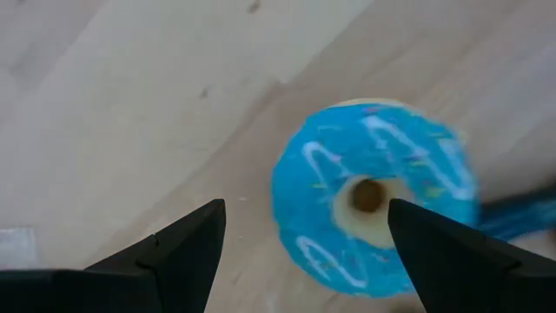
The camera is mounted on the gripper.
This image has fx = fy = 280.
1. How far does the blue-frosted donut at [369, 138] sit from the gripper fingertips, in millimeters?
36
